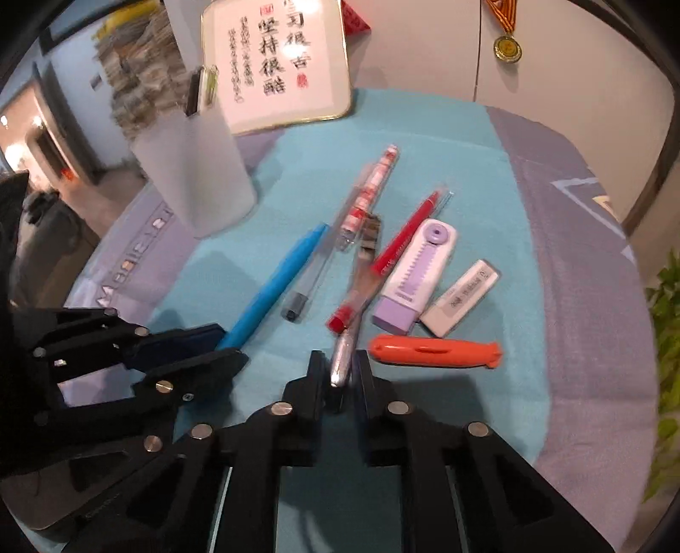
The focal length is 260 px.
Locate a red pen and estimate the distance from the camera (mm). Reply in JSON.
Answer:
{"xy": [395, 251], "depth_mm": 150}

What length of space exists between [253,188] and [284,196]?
37 mm

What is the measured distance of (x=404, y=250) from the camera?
0.15 meters

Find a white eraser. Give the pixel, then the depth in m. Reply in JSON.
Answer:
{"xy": [460, 295], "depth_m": 0.129}

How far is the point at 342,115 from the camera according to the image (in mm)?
267

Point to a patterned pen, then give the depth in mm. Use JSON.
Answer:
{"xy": [369, 191], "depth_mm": 184}

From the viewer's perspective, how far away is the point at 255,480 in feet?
0.16

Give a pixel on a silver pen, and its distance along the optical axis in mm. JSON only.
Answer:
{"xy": [343, 358], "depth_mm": 122}

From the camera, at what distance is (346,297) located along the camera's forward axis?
0.14 m

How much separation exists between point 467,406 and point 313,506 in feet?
0.29

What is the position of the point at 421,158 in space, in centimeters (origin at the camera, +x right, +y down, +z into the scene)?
(7.7, -12.1, 21.1)

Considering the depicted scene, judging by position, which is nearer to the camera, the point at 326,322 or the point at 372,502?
the point at 372,502

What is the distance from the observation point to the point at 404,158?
0.698 ft

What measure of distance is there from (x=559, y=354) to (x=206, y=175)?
0.820 feet

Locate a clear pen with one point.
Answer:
(306, 285)

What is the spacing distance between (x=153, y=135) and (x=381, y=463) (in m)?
0.24

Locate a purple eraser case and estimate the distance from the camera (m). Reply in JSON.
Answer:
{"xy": [417, 272], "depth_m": 0.134}

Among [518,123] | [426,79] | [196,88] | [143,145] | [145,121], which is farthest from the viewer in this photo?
[145,121]

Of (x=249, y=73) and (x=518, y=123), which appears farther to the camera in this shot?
(x=518, y=123)

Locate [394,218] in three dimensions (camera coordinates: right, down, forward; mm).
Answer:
(39, -50, 174)

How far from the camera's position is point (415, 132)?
0.782 ft

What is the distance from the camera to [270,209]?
0.20m

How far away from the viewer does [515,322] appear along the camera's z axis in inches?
4.94
